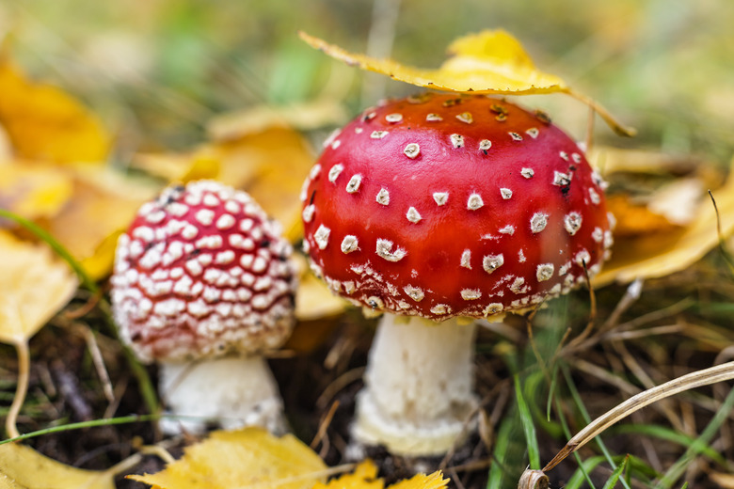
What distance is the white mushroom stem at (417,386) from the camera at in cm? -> 22 centimetres
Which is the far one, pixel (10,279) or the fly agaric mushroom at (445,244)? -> Pixel (10,279)
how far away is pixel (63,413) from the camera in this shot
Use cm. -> 22 centimetres
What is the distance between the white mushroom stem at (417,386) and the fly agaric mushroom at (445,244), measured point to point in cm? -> 6 centimetres
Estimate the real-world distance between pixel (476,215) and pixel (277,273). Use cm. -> 6 centimetres
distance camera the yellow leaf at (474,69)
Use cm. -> 20 centimetres
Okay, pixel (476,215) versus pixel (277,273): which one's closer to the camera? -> Pixel (476,215)
